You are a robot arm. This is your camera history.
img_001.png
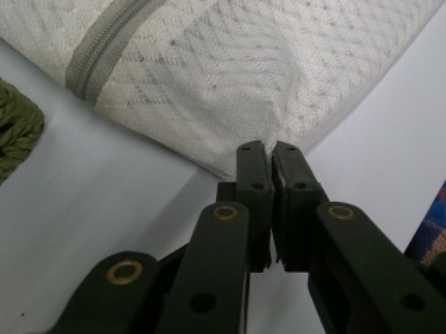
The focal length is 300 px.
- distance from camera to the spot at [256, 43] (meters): 0.109
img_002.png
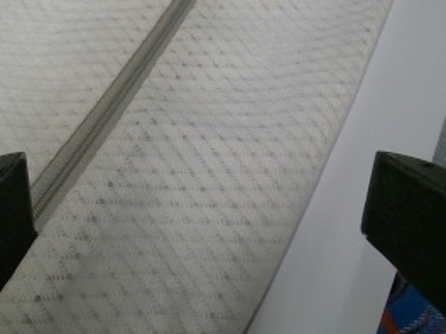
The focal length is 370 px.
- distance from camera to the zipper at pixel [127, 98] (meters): 0.151
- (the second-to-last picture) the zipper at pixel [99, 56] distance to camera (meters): 0.101
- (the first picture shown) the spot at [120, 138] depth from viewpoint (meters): 0.112
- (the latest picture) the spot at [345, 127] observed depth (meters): 0.164
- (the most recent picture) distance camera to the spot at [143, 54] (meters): 0.157
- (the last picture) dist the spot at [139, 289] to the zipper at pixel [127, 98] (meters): 0.077
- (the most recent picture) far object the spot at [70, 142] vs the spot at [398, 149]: spot at [398, 149]
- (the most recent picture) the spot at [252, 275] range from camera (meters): 0.139
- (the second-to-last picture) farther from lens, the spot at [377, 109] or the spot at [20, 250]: spot at [377, 109]
